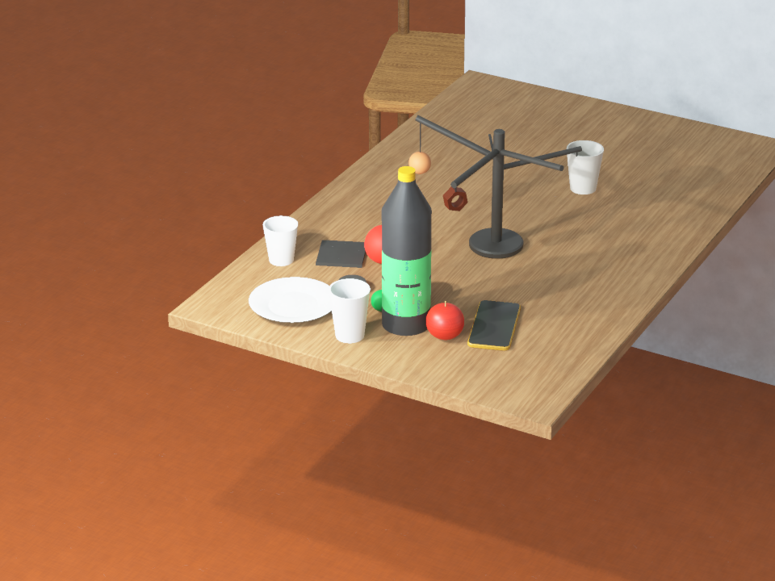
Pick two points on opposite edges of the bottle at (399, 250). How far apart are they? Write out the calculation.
True span ≈ 8.5 cm
Edge pixels: (382, 250), (430, 250)
Span in pixels = 430 - 382 = 48 px
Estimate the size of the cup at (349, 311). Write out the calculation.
True span ≈ 11.3 cm
Edge pixels: (349, 279), (349, 342)
Span in pixels = 342 - 279 = 63 px
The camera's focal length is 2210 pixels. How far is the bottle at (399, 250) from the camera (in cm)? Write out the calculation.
Depth = focal length × true span / span in pixels = 2210 × 8.5 / 48 = 391.4 cm
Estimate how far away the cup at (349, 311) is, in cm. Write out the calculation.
Depth = focal length × true span / span in pixels = 2210 × 11.3 / 63 = 396.4 cm
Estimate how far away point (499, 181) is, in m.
4.165
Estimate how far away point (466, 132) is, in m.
4.672
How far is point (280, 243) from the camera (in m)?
4.148
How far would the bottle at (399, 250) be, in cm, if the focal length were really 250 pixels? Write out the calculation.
Depth = focal length × true span / span in pixels = 250 × 8.5 / 48 = 44.3 cm
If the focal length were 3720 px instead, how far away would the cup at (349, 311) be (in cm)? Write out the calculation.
Depth = focal length × true span / span in pixels = 3720 × 11.3 / 63 = 667.2 cm
